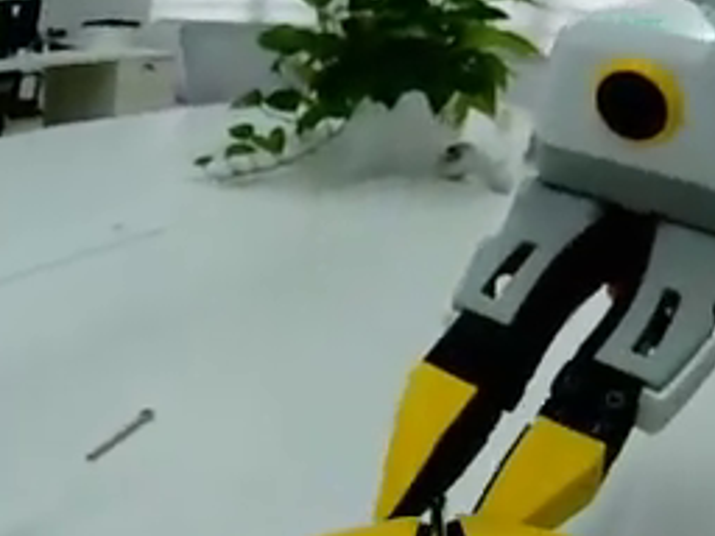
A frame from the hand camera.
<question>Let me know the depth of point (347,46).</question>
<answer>0.808 meters</answer>
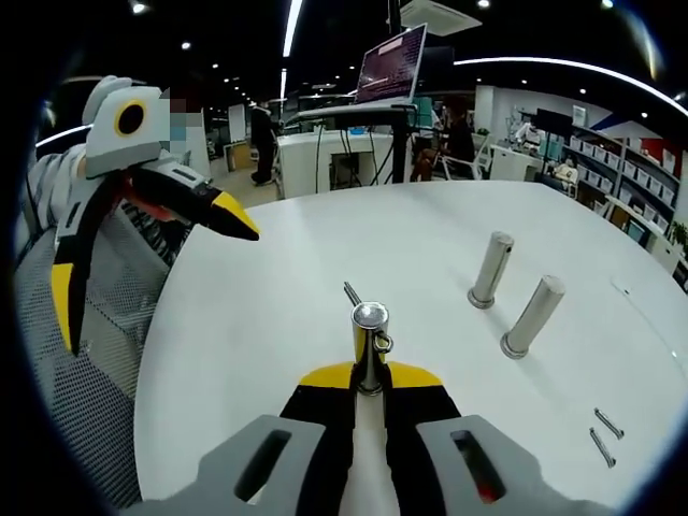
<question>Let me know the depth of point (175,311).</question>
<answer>0.169 meters</answer>
